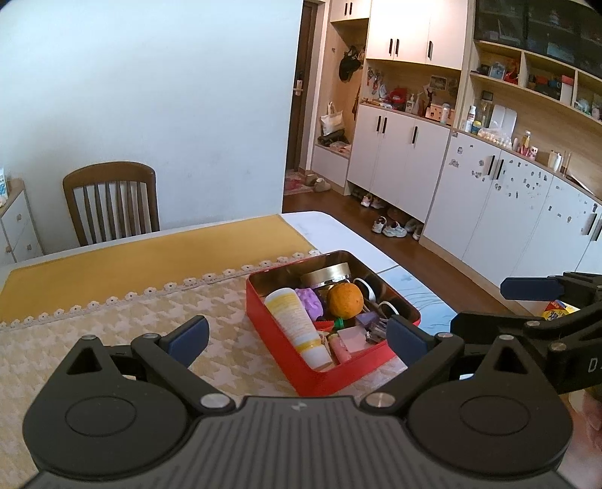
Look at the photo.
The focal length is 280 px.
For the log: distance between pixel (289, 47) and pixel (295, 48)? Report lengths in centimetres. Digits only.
3
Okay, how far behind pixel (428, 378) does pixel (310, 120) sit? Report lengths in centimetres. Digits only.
286
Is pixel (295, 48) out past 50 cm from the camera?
Yes.
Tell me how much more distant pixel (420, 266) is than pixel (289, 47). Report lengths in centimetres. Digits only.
84
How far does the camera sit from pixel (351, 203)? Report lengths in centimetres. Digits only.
277
